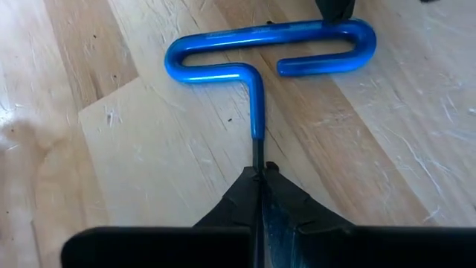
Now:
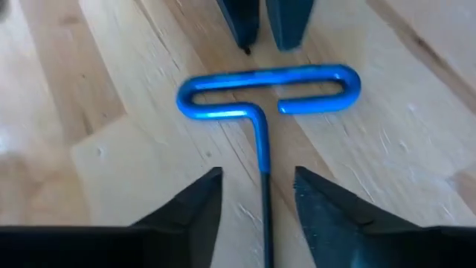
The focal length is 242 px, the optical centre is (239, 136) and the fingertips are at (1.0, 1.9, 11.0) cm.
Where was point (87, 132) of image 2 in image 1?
[97, 96]
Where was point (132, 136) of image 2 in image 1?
[143, 99]
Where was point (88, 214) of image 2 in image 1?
[96, 184]
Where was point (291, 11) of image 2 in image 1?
out of view
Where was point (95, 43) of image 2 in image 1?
[107, 1]
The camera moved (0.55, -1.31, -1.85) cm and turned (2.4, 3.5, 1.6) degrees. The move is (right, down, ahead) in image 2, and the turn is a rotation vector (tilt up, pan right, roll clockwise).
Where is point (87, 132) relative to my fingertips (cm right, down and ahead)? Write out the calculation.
In image 1: (97, 96)
Lens distortion: small
Without the rotation = (97, 96) rotated by (-2.4, -3.5, -1.6) degrees = (76, 109)
Shift in y = 109 − 132 = -23 px
Pixels from centre = 109 − 136 = -27 px
Depth = (focal length × move down − pixels from centre × move ahead) ÷ shift = (242 × (-1.31) − (-27) × (-1.85)) ÷ (-23) = (-317.02 − 49.95) ÷ (-23) = -366.97 ÷ (-23) = 16.0 cm
Right of the camera ≈ -10.2 cm
Down from the camera ≈ -0.2 cm
Offset = (right, down, depth) − fingertips = (-10.2, -0.2, 16.0) − (1.0, 1.9, 11.0) = (-11.2, -2.1, 5.0) cm
Between the fingers? no
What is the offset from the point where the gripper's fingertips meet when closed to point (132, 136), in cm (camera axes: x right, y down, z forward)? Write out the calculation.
In image 1: (143, 99)
Lens distortion: small
Without the rotation = (143, 99) rotated by (-2.4, -3.5, -1.6) degrees = (125, 111)
Shift in y = 111 − 136 = -25 px
Pixels from centre = 111 − 136 = -25 px
Depth = (focal length × move down − pixels from centre × move ahead) ÷ shift = (242 × (-1.31) − (-25) × (-1.85)) ÷ (-25) = (-317.02 − 46.25) ÷ (-25) = -363.27 ÷ (-25) = 14.5 cm
Right of the camera = (x − centre x) × depth ÷ focal length = (132 − 239) × 14.5 ÷ 242 = -6.4 cm
Down from the camera = (y − centre y) × depth ÷ focal length = (136 − 136) × 14.5 ÷ 242 = 0.0 cm
Offset = (right, down, depth) − fingertips = (-6.4, 0.0, 14.5) − (1.0, 1.9, 11.0) = (-7.4, -1.9, 3.5) cm
Between the fingers? no
